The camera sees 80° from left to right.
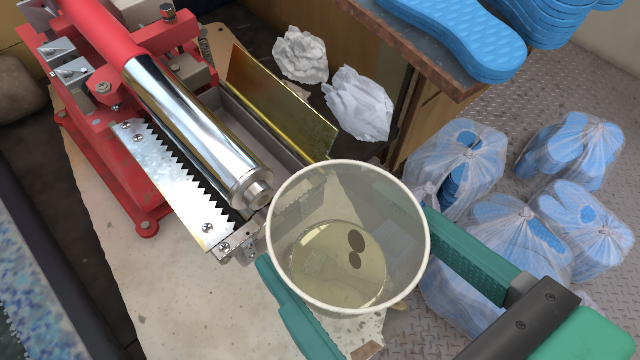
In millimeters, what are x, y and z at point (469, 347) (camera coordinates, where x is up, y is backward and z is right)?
(-82, -187, 73)

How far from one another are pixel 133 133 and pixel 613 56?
6.964ft

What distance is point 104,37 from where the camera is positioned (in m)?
0.41

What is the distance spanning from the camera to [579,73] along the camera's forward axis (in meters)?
1.73

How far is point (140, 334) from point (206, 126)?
326 millimetres

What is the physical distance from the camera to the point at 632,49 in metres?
1.68

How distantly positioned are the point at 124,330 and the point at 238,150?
0.36m

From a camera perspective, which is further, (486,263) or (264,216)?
(264,216)

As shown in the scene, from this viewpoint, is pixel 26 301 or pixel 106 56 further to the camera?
pixel 26 301

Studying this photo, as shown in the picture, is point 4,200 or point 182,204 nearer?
point 182,204

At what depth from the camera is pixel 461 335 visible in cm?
113.7

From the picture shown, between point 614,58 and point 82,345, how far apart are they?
7.321 feet

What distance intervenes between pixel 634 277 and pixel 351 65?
122.6 cm

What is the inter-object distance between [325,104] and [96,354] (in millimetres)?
535

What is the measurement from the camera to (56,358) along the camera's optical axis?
1.355 ft

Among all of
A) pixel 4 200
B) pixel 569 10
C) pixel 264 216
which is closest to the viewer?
pixel 264 216

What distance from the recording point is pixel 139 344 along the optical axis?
51.2cm

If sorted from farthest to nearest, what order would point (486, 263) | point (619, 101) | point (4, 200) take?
point (619, 101) > point (4, 200) > point (486, 263)

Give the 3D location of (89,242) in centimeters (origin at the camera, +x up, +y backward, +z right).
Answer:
(-9.6, -58.4, -35.4)

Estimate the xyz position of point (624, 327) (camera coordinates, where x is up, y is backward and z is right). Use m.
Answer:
(-0.451, -1.161, 0.931)

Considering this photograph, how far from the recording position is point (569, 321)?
0.19 metres

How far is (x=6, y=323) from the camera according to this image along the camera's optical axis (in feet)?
1.53

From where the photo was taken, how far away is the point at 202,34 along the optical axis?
458 millimetres
